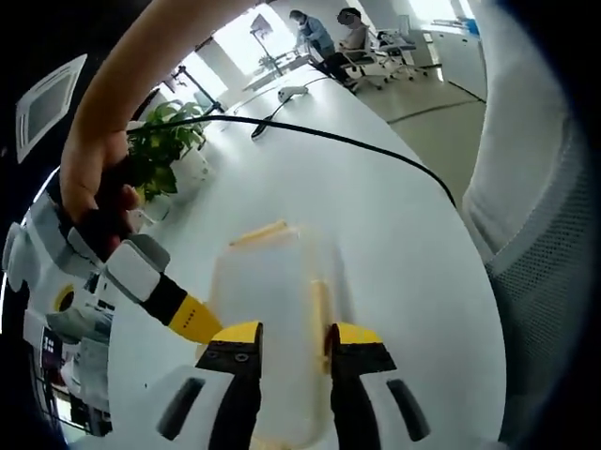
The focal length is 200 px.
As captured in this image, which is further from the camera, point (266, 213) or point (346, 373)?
point (266, 213)

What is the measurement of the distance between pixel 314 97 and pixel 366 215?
0.56 meters

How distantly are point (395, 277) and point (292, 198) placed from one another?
198 millimetres

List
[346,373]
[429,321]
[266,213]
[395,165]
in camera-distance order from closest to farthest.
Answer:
[346,373]
[429,321]
[395,165]
[266,213]

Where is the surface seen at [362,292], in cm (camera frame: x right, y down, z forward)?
(6.1, 5.9, 17.9)

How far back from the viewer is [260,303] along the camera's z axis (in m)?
0.23

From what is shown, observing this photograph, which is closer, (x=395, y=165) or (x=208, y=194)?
(x=395, y=165)

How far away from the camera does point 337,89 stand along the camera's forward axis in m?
0.51

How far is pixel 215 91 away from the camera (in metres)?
3.17

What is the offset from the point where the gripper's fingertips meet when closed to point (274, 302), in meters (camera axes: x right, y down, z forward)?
(-0.025, 0.031, 0.092)

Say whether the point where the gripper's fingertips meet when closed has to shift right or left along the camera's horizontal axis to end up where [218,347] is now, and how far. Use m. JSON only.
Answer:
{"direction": "left", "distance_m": 0.034}

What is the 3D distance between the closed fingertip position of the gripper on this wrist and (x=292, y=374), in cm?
9.1

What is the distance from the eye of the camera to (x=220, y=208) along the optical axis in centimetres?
42.2

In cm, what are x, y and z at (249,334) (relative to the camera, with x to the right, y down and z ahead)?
(-2.5, 5.3, 9.1)

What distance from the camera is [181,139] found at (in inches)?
18.37

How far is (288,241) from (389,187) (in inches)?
5.86

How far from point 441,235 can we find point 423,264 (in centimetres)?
3.7

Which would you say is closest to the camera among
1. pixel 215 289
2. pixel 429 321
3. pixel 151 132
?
pixel 429 321

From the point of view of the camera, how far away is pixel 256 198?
1.195 ft

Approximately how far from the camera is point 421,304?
14.3 centimetres

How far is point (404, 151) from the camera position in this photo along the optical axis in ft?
0.80

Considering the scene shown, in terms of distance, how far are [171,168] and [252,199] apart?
327 mm

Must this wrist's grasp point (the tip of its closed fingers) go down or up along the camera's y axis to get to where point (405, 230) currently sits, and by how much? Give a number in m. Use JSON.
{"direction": "up", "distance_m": 0.052}

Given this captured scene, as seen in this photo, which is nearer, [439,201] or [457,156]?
[439,201]

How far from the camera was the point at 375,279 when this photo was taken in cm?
17.9

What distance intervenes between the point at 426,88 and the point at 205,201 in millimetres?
2705

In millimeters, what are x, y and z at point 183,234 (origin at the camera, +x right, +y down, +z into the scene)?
(-306, 9, 468)
